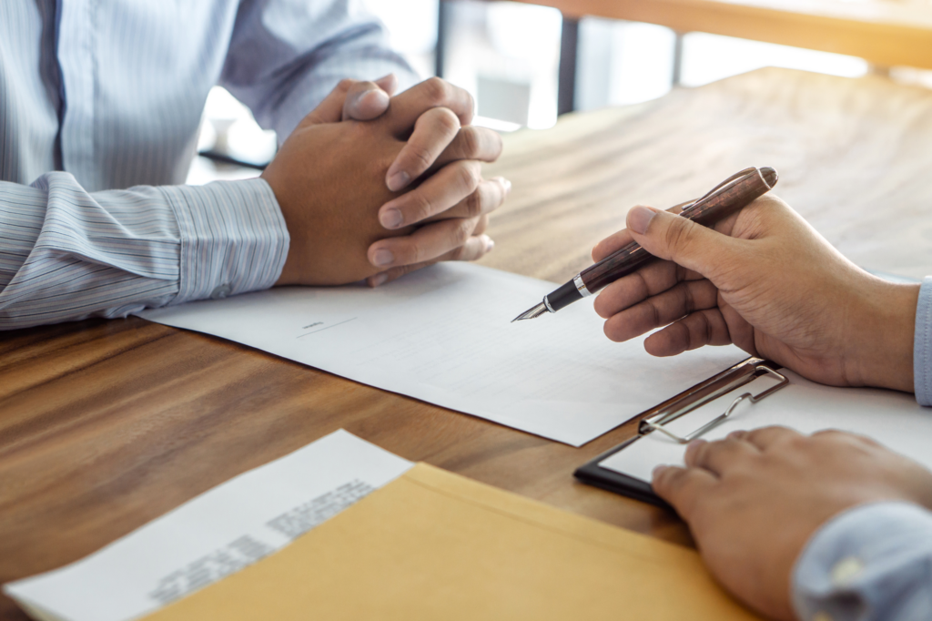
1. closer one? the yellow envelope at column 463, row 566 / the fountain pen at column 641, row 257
the yellow envelope
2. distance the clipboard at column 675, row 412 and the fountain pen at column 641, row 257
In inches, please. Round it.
4 in
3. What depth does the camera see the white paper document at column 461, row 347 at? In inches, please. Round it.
25 in
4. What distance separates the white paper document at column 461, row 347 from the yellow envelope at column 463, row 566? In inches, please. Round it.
7 in
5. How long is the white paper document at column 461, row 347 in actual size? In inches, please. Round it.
12 in
